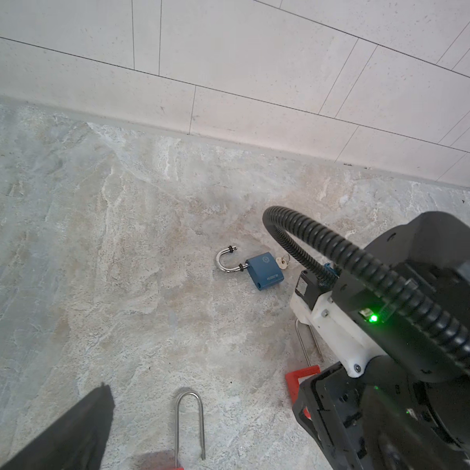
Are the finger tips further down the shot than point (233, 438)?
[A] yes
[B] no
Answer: B
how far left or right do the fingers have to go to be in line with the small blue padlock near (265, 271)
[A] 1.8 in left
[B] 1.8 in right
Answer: B
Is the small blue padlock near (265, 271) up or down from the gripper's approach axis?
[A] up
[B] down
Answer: B
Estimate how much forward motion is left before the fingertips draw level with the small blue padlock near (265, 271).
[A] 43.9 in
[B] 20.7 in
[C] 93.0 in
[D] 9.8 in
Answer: D
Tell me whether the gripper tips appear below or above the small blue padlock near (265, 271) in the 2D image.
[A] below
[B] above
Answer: A
